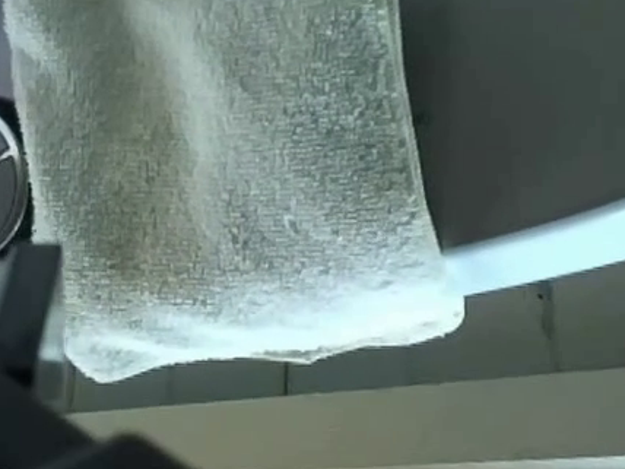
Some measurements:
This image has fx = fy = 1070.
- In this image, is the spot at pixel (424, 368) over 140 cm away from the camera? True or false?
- False.
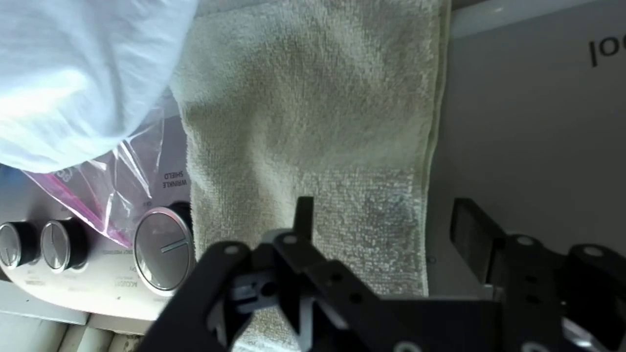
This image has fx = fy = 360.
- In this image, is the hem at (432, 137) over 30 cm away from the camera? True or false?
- False.
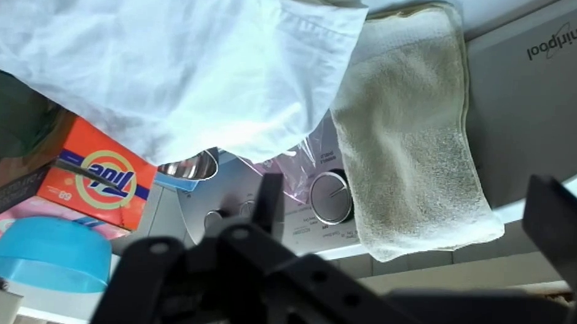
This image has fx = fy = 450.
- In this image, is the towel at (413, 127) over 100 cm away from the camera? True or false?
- False.
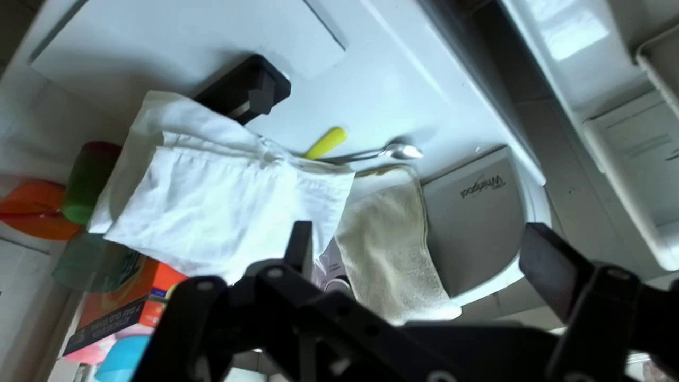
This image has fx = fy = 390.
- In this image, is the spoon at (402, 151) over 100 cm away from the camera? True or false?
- False.
